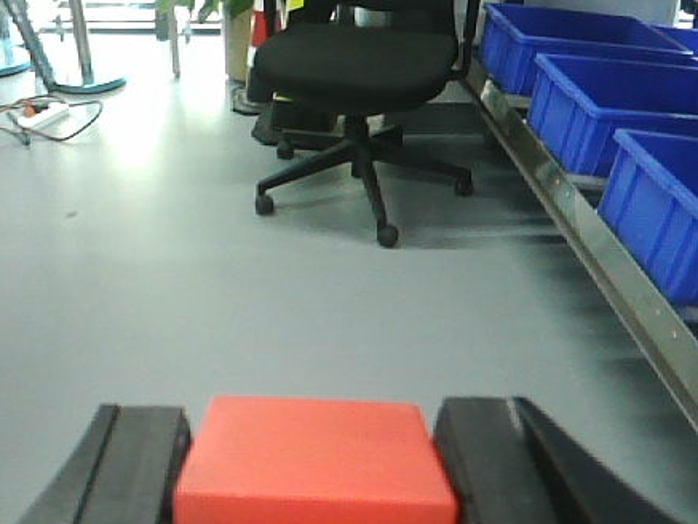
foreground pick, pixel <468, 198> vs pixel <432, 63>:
pixel <432, 63>
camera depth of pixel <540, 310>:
6.0 feet
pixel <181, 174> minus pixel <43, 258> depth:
1.4 feet
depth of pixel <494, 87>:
6.8 feet
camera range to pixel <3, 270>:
6.2 feet
